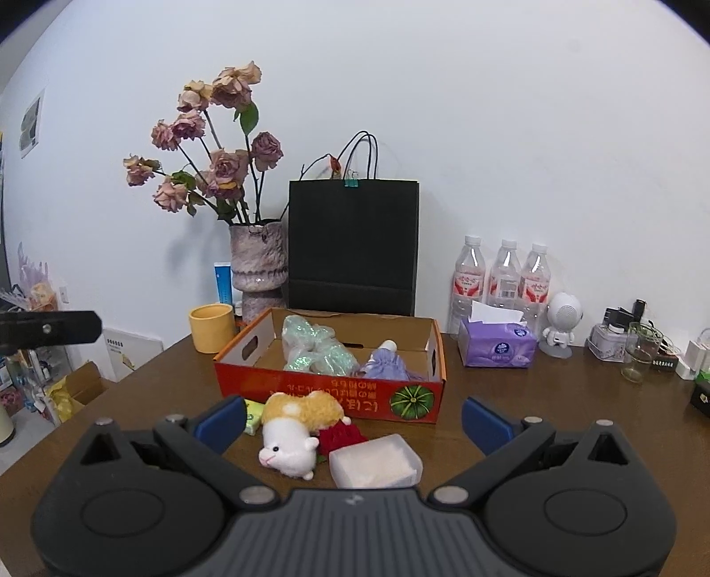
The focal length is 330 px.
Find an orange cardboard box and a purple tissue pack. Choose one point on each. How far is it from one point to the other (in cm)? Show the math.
Orange cardboard box: at (378, 401), depth ≈ 43.6 cm
Purple tissue pack: at (504, 343), depth ≈ 55.9 cm
Difference in the image plane ≈ 25.0 cm
Depth difference = 55.9 - 43.6 = 12.3 cm
Distance = √(difference in the image plane² + depth difference²) = √(25.0² + 12.3²) = 27.9 cm
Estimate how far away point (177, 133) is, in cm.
45.8
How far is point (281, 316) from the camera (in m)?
0.664
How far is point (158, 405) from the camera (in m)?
0.458
